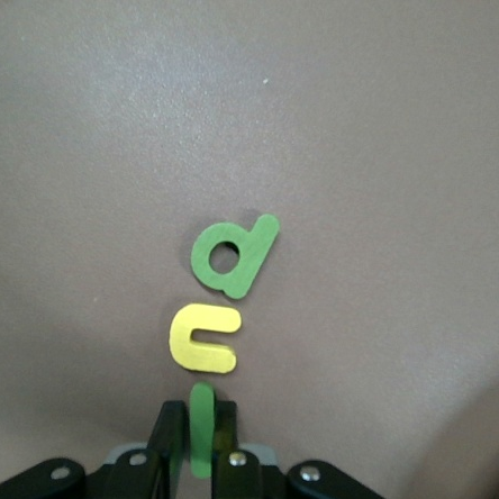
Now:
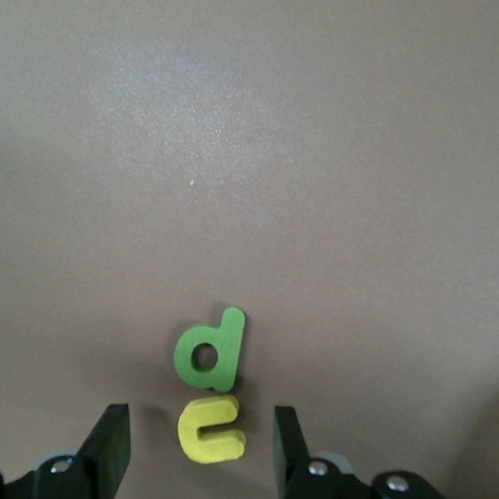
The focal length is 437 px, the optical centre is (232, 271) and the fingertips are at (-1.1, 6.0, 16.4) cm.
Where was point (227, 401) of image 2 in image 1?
[233, 311]
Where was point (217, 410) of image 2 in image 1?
[219, 317]
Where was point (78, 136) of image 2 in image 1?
out of view
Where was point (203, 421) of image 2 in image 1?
[200, 324]
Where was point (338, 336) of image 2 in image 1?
[363, 280]
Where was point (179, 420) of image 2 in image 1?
[176, 315]
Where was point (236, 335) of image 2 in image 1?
[265, 244]
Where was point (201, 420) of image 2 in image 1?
[199, 322]
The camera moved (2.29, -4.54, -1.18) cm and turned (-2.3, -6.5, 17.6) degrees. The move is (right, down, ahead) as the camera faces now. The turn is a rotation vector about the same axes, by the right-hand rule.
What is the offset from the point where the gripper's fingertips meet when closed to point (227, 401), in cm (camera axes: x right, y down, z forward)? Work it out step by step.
Same point in image 1: (233, 311)
Lens distortion: small
Without the rotation = (233, 311) rotated by (2.3, 6.5, -17.6) degrees = (291, 284)
Disparity in y = 284 − 401 = -117 px
Pixels from centre = 284 − 271 = 13 px
Depth = (focal length × move down − pixels from centre × move ahead) / disparity = (437 × (-4.54) − 13 × (-1.18)) / (-117) = (-1983.98 − (-15.34)) / (-117) = -1968.64 / (-117) = 16.8 cm
Right of the camera = (x − centre x) × depth / focal length = (227 − 232) × 16.8 / 437 = -0.2 cm
Down from the camera = (y − centre y) × depth / focal length = (401 − 271) × 16.8 / 437 = 5.0 cm
Offset = (right, down, depth) − fingertips = (-0.2, 5.0, 16.8) − (-1.1, 6.0, 16.4) = (0.9, -1.0, 0.4) cm
Between the fingers? maybe
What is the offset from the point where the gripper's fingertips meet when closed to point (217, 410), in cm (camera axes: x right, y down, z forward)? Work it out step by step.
Same point in image 1: (219, 317)
Lens distortion: small
Without the rotation = (219, 317) rotated by (2.3, 6.5, -17.6) degrees = (280, 294)
Disparity in y = 294 − 410 = -116 px
Pixels from centre = 294 − 271 = 23 px
Depth = (focal length × move down − pixels from centre × move ahead) / disparity = (437 × (-4.54) − 23 × (-1.18)) / (-116) = (-1983.98 − (-27.14)) / (-116) = -1956.84 / (-116) = 16.9 cm
Right of the camera = (x − centre x) × depth / focal length = (217 − 232) × 16.9 / 437 = -0.6 cm
Down from the camera = (y − centre y) × depth / focal length = (410 − 271) × 16.9 / 437 = 5.4 cm
Offset = (right, down, depth) − fingertips = (-0.6, 5.4, 16.9) − (-1.1, 6.0, 16.4) = (0.5, -0.6, 0.5) cm
Between the fingers? yes
